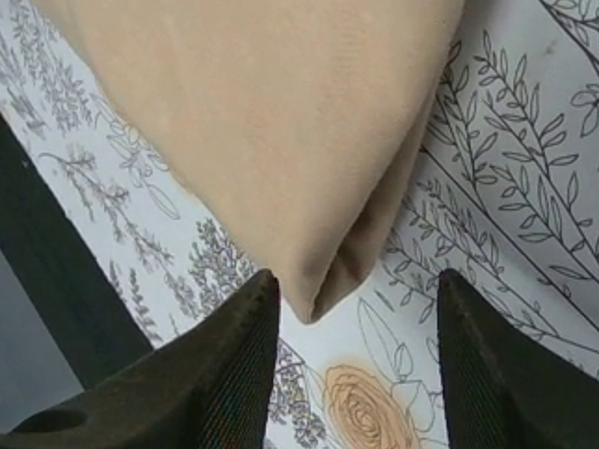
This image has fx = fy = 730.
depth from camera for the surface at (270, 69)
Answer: Relative to the camera, the surface at (270, 69) sits at a depth of 15.2 cm.
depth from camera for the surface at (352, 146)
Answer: Relative to the camera, the surface at (352, 146) sits at a depth of 14.3 cm.
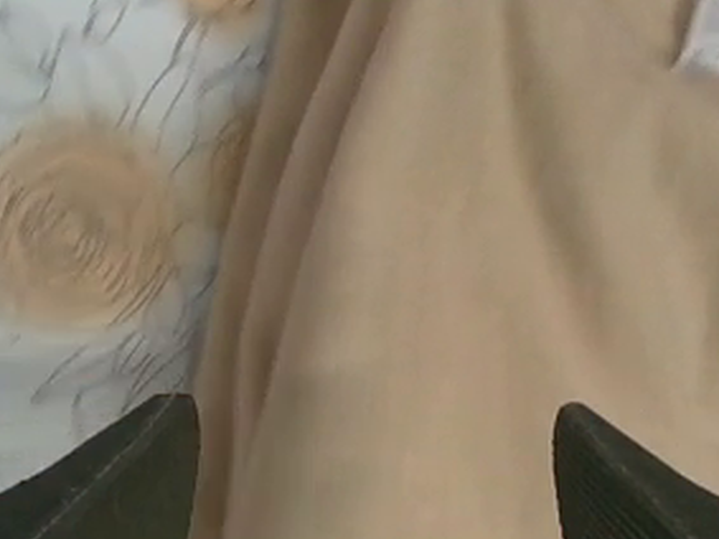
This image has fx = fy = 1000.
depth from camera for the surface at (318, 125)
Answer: Relative to the camera, the surface at (318, 125) sits at a depth of 18.3 cm.
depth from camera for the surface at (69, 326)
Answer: Relative to the camera, the surface at (69, 326) sits at a depth of 18.3 cm.
